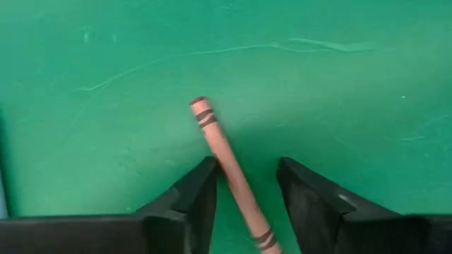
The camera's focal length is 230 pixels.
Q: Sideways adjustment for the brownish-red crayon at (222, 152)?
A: left 12 mm
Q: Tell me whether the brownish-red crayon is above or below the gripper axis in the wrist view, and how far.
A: up 9 mm
